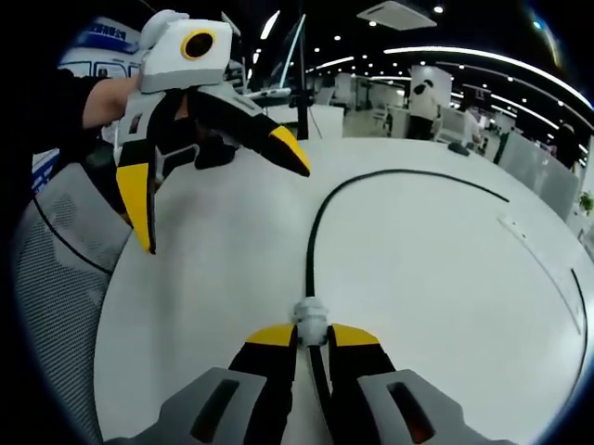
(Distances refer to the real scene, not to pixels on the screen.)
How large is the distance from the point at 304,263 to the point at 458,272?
0.511ft

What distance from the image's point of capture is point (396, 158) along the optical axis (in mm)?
406

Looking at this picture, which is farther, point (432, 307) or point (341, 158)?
point (341, 158)

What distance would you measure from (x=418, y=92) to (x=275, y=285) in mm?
3754

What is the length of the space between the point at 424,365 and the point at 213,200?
12.31 inches

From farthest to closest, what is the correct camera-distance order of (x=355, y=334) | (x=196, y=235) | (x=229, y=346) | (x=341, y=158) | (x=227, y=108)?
(x=341, y=158), (x=196, y=235), (x=227, y=108), (x=229, y=346), (x=355, y=334)

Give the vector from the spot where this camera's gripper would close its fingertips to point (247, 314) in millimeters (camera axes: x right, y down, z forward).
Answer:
(-47, 2, 7)

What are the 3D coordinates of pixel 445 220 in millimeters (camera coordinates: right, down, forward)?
(190, -13, 216)

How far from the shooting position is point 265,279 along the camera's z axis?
0.159m

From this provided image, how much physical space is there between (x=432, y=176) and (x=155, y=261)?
1.575 ft

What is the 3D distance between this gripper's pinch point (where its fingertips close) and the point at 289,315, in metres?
0.017

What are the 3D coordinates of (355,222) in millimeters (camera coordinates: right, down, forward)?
(58, -9, 217)

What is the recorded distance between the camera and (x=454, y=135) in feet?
6.058

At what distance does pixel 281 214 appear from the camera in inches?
9.16

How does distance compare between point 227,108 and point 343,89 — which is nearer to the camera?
point 227,108

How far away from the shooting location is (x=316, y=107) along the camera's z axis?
1.671 m

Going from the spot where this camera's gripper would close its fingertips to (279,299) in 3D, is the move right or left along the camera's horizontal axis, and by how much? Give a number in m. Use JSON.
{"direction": "left", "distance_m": 0.023}

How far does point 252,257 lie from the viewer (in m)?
0.180

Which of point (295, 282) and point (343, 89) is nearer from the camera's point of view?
point (295, 282)

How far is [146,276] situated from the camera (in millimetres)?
155

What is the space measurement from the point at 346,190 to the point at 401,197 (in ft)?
0.271

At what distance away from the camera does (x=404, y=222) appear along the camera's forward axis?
0.700 ft

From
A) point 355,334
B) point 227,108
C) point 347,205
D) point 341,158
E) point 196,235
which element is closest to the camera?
point 355,334

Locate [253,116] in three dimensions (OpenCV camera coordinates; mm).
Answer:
(-43, -96, 143)

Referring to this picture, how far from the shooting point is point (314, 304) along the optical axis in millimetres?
118

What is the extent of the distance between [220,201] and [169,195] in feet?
0.450

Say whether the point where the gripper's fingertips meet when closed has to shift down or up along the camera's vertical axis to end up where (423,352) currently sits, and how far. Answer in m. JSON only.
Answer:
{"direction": "down", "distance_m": 0.024}
